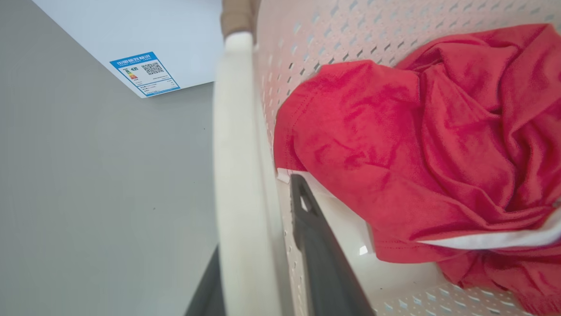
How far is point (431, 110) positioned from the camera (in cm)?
19.6

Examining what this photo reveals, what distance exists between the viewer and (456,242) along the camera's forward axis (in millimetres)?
166

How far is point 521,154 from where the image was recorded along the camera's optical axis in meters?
0.166

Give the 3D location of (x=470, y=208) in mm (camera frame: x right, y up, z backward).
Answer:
(144, -38, -175)

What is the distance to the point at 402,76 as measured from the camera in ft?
0.661

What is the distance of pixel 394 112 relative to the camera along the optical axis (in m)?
0.209

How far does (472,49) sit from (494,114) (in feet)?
0.195

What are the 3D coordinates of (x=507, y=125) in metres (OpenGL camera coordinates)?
(0.171, 0.024, -0.168)

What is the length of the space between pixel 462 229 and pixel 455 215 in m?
0.011

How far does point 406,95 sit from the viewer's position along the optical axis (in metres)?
0.207

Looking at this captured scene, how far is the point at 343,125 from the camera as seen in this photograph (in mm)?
197

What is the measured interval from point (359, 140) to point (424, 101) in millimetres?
73

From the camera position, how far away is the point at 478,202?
0.566 ft

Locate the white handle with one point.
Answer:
[237,148]

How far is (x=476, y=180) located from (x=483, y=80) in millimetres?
84
